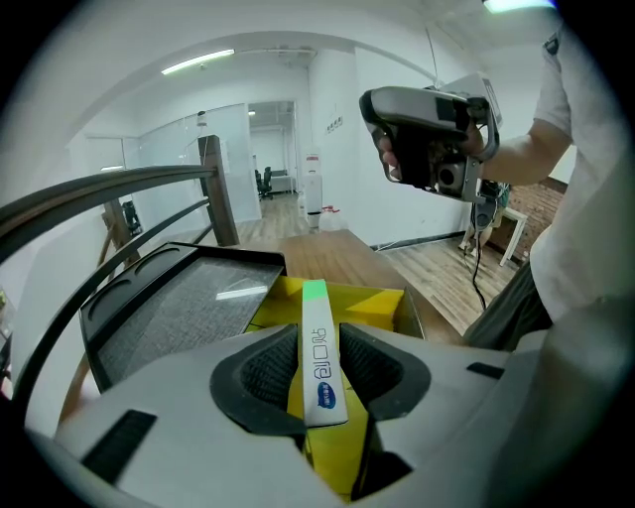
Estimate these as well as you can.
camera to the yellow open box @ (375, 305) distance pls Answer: 19.8 centimetres
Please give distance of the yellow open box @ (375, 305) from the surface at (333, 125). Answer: 239.0 centimetres
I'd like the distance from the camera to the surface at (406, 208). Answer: 178.2 centimetres
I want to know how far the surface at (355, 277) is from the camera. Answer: 28.7 centimetres
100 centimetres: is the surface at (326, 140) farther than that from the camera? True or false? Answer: true
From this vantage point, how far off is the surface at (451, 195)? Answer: 14.2 centimetres
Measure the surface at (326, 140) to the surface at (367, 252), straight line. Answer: 246.8 centimetres
